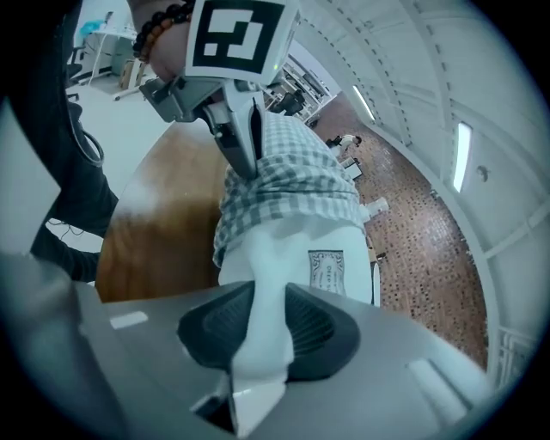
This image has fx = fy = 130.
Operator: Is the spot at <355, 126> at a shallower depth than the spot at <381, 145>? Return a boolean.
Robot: False
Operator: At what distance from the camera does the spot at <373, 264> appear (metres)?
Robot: Around 2.0 meters
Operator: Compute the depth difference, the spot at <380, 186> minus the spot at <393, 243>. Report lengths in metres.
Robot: Around 0.6 meters
